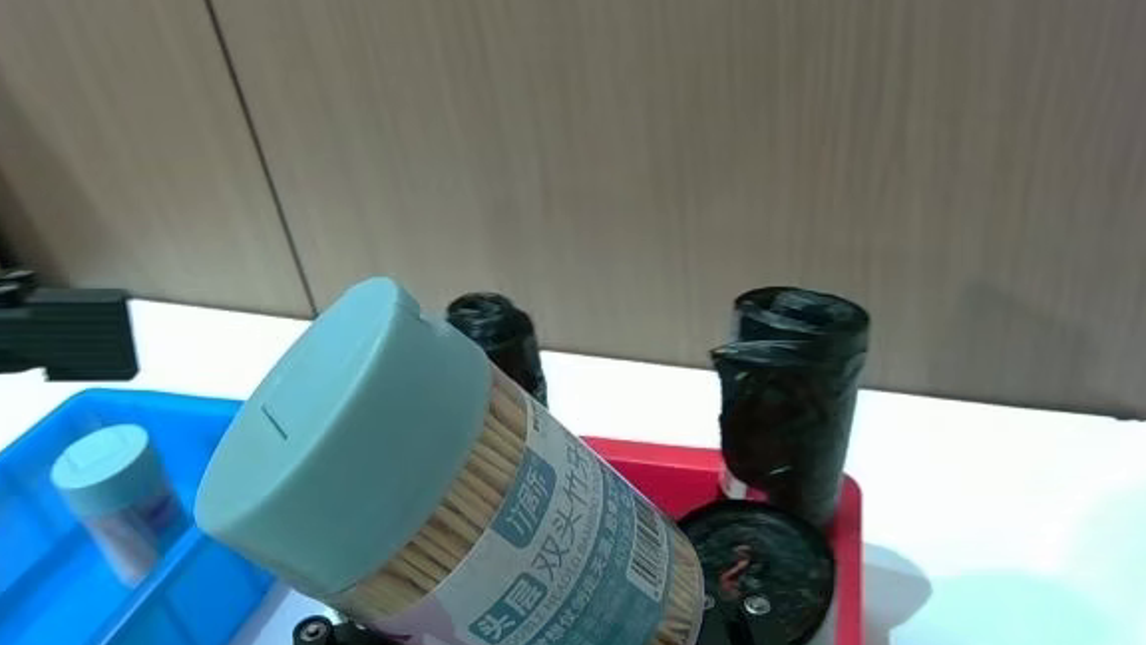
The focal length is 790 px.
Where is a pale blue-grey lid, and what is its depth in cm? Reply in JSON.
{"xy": [345, 448], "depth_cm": 9.7}
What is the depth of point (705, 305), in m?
0.498
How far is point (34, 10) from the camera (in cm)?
61.4
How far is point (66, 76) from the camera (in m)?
0.640
